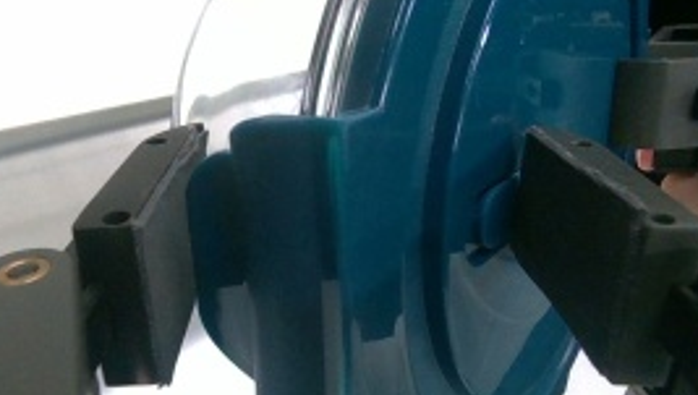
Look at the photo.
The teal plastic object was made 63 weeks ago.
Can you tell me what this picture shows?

A close-up of two dark gripper jaws on either side of a glossy teal plastic object with a clear, curved part, against a bright, pale background.

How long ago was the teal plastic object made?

It was made 63 weeks ago.

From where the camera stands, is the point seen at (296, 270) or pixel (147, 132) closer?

point seen at (296, 270)

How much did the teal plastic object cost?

The photo doesn't show what it cost, so I can't tell.

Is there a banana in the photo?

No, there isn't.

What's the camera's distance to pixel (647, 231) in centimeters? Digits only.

7.5

